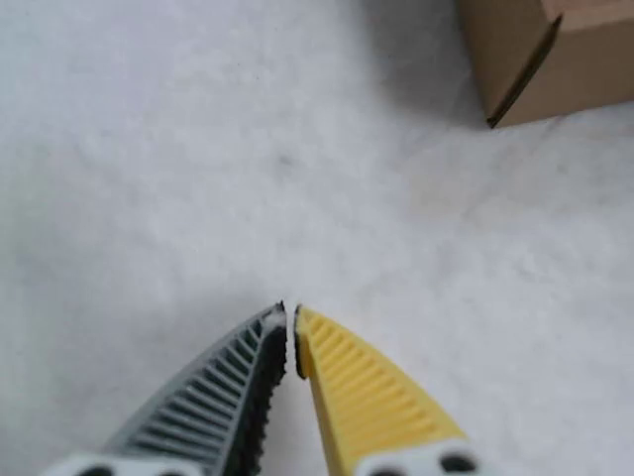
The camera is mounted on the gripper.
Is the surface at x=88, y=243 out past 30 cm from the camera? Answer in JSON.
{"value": false}
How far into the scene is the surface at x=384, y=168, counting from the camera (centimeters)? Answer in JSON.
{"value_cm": 17.1}
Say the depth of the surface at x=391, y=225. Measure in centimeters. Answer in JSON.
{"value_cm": 16.7}
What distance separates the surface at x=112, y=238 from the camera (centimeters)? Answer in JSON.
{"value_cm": 17.6}
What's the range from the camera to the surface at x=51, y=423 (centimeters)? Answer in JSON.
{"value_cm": 16.5}
